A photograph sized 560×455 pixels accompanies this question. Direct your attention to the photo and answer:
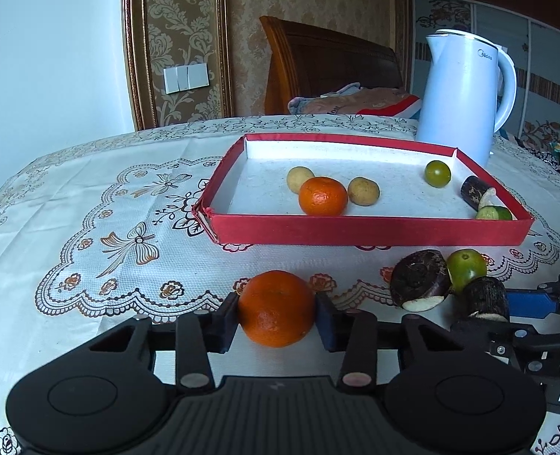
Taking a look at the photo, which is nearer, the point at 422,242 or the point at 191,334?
the point at 191,334

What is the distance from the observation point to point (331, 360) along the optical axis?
0.461 feet

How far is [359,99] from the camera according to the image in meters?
1.255

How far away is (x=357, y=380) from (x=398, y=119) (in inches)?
27.73

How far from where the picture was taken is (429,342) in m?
0.079

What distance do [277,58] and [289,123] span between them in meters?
0.740

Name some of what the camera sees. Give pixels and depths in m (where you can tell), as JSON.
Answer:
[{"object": "red tray", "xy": [353, 229], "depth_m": 0.206}, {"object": "lace tablecloth", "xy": [95, 227]}, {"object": "white electric kettle", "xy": [464, 94], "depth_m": 0.339}, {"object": "wooden chair", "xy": [327, 72], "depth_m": 1.331}, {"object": "orange", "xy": [276, 307], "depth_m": 0.127}]

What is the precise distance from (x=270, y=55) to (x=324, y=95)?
1.141 feet

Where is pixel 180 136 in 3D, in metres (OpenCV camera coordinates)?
(-0.192, -0.177, 0.495)

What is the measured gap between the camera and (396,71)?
220.3cm

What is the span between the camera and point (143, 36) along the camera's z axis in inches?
24.82

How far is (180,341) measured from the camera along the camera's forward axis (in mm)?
76

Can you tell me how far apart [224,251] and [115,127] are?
2.635 feet

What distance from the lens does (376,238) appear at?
0.212 metres

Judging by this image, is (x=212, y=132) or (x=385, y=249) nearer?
(x=385, y=249)

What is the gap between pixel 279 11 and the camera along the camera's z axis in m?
1.055

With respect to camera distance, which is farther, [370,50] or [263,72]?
[370,50]

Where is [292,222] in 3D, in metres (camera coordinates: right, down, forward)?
(0.009, -0.003, 0.202)
